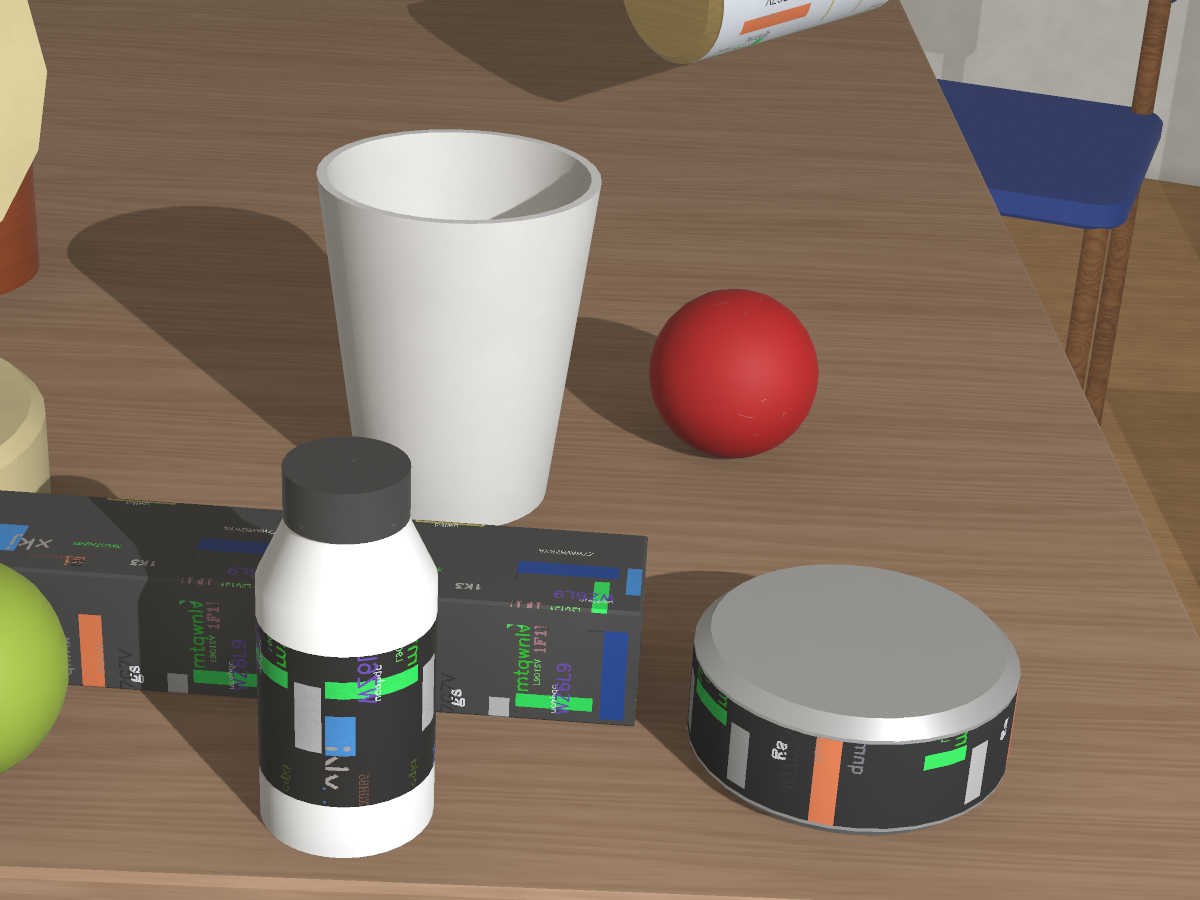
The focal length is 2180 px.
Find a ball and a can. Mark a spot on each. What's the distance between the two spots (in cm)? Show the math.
Ball: at (733, 373), depth ≈ 70.1 cm
Can: at (852, 699), depth ≈ 53.9 cm
Difference across the image ≈ 8.9 cm
Depth difference = 70.1 - 53.9 = 16.2 cm
Distance = √(difference across the image² + depth difference²) = √(8.9² + 16.2²) = 18.5 cm
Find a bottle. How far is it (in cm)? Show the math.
Location: (346, 654)
Edge pixels: (346, 436), (346, 857)
Size in pixels = 857 - 436 = 421 px
Physical size ≈ 10.3 cm
Depth = focal length · physical size / size in pixels = 2180 · 10.3 / 421 = 53.3 cm
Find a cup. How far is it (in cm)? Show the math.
Location: (459, 306)
Edge pixels: (336, 317), (573, 334)
Size in pixels = √((573 - 336)² + (334 - 317)²) = 238 px
Physical size ≈ 7.3 cm
Depth = focal length · physical size / size in pixels = 2180 · 7.3 / 238 = 66.9 cm
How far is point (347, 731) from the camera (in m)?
0.51
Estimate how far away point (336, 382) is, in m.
0.78
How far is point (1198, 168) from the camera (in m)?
3.96
